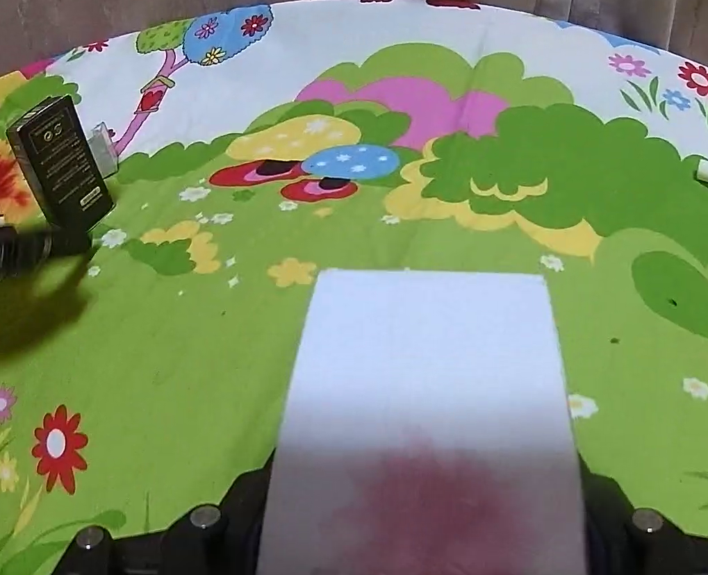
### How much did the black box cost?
I can't tell the black box's price from a photo.

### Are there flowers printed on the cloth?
Yes, there are.

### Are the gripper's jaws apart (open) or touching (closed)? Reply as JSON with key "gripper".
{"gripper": "open"}

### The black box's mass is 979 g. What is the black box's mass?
The black box's mass is 979 g.

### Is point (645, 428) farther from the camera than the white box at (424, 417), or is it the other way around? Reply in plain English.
Point (645, 428) is the farther one.

